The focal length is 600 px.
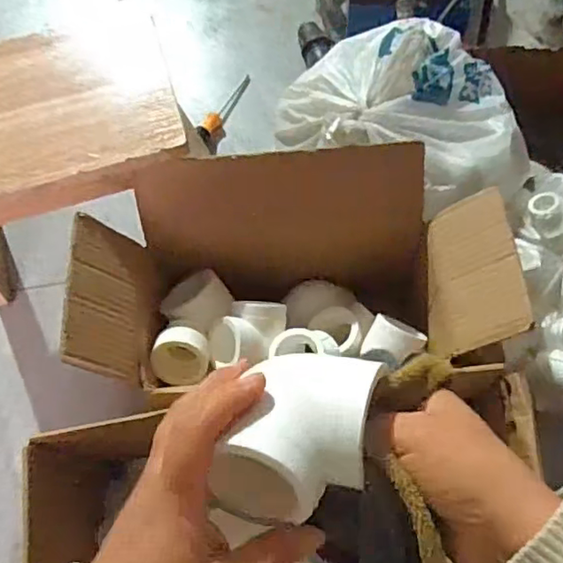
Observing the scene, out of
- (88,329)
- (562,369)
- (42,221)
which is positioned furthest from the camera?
(42,221)

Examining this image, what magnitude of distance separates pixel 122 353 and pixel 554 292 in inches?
18.97

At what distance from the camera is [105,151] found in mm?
652

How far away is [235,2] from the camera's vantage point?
1074 mm

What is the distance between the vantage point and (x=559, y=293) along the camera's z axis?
673mm

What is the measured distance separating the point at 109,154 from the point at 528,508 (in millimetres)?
533

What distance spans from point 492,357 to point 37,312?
62.7 cm

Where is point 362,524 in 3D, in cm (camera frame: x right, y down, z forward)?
(4.0, 12.0, 28.7)

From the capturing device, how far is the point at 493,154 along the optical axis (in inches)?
26.82

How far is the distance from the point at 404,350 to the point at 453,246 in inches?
5.21

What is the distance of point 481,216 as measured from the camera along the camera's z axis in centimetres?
61.8

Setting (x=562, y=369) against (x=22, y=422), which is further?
(x=22, y=422)

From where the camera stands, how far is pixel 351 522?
0.947 ft

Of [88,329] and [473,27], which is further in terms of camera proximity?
[473,27]

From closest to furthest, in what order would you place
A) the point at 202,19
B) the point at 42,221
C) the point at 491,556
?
1. the point at 491,556
2. the point at 42,221
3. the point at 202,19

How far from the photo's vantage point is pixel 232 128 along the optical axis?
99.4 centimetres

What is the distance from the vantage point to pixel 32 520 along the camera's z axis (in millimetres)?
529

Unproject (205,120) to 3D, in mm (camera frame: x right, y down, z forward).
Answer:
(-114, -244, 951)

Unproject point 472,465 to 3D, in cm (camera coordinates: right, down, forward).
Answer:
(9.2, 8.8, 27.7)

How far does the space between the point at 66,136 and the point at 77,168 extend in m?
0.054

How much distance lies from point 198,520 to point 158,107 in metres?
0.496

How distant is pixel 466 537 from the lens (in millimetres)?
271

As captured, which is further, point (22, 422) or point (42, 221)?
point (42, 221)
